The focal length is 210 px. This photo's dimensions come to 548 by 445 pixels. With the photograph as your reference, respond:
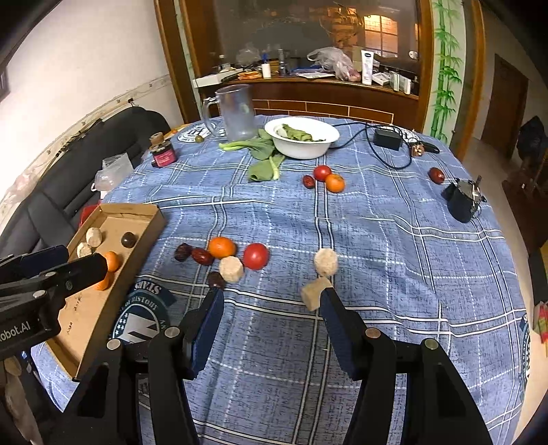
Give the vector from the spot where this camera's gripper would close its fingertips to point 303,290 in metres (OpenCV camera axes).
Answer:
(0.032, 0.018, 0.075)

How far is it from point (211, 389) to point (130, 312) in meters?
0.148

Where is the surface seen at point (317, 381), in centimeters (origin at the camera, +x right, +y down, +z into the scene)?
(4.4, 13.9, 16.2)

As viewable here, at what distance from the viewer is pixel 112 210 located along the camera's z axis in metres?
0.338

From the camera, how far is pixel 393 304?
202 mm

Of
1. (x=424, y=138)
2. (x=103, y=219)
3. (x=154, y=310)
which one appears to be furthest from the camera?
(x=424, y=138)

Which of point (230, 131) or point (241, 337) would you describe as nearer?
point (241, 337)

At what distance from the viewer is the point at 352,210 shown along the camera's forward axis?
11.79 inches

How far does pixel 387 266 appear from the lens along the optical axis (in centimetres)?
21.2

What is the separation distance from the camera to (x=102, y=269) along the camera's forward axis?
105 mm

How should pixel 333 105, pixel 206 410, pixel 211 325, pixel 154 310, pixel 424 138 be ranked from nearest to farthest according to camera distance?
pixel 211 325, pixel 206 410, pixel 154 310, pixel 424 138, pixel 333 105

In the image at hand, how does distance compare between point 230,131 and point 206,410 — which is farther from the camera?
point 230,131

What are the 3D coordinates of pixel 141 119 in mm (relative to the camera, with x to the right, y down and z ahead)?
(-812, -732, 986)

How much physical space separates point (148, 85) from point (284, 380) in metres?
1.789

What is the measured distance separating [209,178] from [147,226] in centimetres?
16.9

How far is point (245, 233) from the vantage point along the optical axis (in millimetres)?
289

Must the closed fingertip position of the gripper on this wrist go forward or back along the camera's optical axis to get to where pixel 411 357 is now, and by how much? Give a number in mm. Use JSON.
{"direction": "back", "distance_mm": 70}

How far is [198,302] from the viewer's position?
0.230m

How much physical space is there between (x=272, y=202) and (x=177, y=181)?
22.6cm

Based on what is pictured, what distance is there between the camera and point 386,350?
0.061m

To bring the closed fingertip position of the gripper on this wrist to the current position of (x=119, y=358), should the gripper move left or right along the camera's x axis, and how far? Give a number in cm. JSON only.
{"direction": "left", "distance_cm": 5.7}

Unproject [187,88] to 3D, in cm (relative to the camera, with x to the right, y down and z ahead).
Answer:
(-59.6, -105.0, 113.6)

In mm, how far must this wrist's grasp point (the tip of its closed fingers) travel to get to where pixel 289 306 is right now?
100

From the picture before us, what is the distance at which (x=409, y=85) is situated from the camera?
529 mm

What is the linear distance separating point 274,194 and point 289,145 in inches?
4.23

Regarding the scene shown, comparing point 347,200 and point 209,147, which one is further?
point 209,147

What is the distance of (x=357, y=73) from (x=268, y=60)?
0.446 meters
